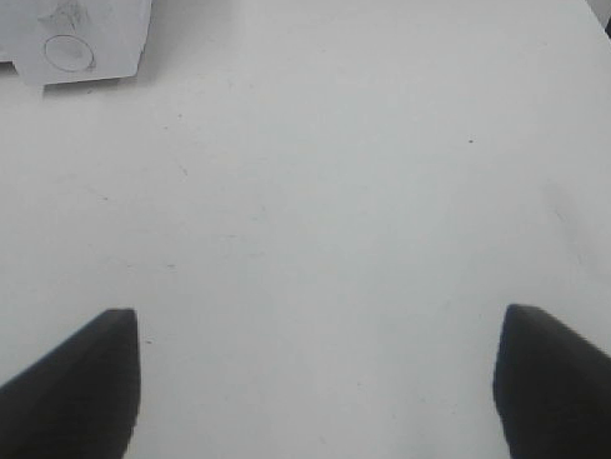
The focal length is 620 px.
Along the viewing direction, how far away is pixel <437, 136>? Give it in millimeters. 472 millimeters
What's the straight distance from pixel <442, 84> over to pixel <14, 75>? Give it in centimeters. 37.2 centimeters
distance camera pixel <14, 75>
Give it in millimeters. 550 millimeters
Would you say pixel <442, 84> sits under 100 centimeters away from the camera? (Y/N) Y
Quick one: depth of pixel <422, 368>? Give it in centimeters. 36.7 centimeters
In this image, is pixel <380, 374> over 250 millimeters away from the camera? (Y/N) Y
